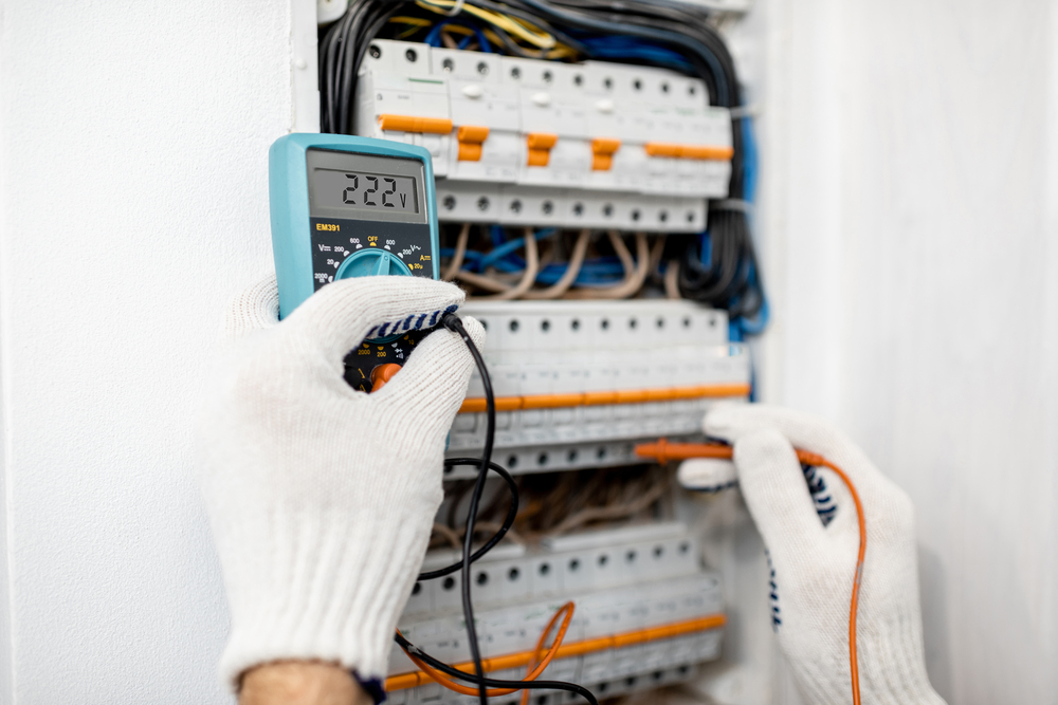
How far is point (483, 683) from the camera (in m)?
0.417
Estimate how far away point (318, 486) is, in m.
0.355
